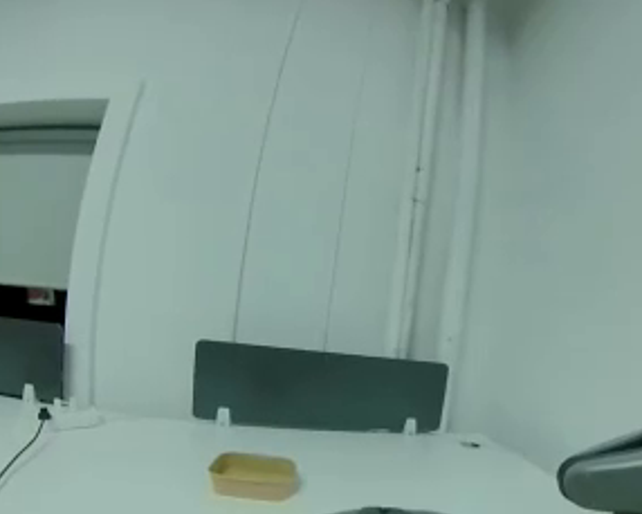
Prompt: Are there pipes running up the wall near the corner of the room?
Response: Yes, white pipes run up the wall near the corner.

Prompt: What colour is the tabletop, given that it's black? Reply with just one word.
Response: White

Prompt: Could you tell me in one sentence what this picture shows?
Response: A small tan, open-topped container sits on a white table with dark divider panels, in a pale room with pipes along the wall.

Prompt: Camera distance of the point at (620, 254)? Tell me briefly.
Response: Around 28.6 inches.

Prompt: Where along the depth axis is the table @ (113, 499), counting from the camera? Tell me briefly.
Response: The camera is 18.5 inches from the table @ (113, 499).

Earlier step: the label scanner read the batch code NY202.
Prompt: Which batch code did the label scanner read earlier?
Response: The scanner read batch code NY202.

